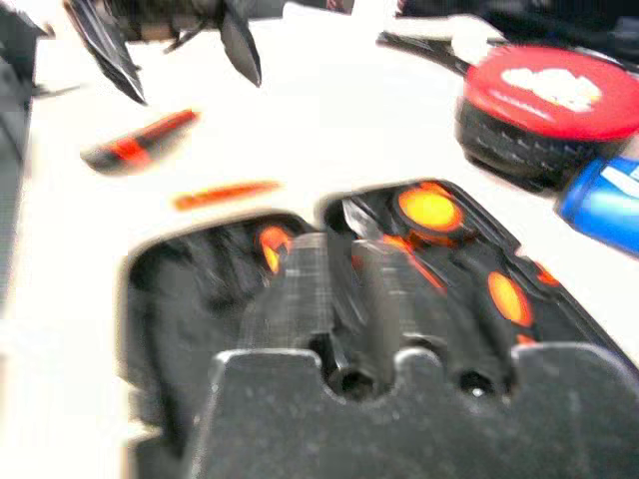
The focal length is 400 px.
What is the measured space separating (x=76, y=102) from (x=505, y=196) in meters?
0.47

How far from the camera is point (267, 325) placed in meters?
0.07

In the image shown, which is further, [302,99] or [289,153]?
[302,99]

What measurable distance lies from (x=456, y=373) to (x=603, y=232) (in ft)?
0.94

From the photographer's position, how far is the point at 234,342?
188 mm

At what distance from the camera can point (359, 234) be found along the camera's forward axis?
250 millimetres

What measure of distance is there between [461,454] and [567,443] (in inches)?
0.64

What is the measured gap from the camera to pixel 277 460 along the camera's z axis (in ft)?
0.17

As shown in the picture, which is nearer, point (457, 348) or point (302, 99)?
point (457, 348)

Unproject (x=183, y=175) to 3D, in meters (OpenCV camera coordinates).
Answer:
(-0.117, -0.054, 0.347)

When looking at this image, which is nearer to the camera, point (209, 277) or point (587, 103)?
point (209, 277)

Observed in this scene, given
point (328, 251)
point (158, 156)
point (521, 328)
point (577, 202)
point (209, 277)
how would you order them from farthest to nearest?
point (158, 156)
point (577, 202)
point (209, 277)
point (521, 328)
point (328, 251)

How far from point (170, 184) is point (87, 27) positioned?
5.10 inches

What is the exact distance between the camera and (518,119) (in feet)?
1.04

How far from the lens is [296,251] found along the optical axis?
9.2 centimetres

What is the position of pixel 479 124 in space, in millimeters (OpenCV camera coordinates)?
(142, -98, 343)

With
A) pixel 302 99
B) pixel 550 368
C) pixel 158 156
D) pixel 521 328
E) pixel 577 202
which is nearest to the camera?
pixel 550 368

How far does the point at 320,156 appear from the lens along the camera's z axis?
377mm

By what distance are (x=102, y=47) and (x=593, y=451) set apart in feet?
0.99

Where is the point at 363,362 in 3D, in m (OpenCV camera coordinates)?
(0.009, 0.023, 0.073)

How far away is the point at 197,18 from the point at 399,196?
190 mm

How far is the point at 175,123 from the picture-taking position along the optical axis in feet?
1.35

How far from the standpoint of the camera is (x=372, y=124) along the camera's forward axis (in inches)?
17.26
